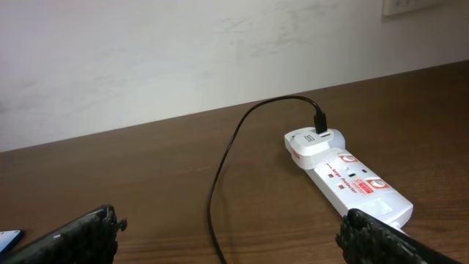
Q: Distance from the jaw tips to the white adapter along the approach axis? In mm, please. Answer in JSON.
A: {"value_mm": 155}
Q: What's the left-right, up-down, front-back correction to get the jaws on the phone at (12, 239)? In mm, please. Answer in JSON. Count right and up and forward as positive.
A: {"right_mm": -334, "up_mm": -226, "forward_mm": 183}
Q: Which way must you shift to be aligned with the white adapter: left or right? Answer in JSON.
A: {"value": "right"}
